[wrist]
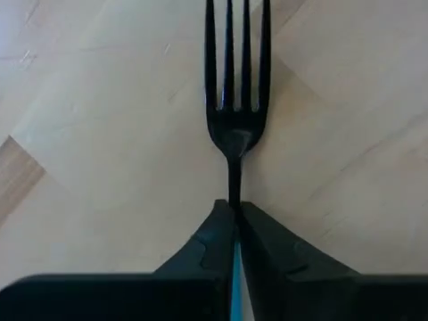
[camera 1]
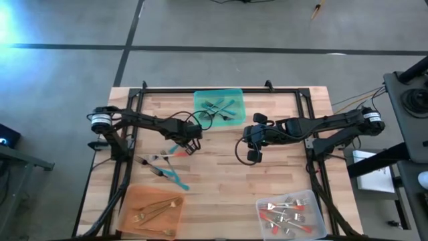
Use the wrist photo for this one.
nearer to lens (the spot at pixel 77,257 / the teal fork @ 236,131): The teal fork @ 236,131.
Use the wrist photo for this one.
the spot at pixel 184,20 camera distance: 9.4 cm.
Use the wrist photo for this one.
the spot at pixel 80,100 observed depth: 10.5 cm.
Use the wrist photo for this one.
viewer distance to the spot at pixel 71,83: 10.5 cm.
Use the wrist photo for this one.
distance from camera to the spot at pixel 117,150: 10.6 cm.
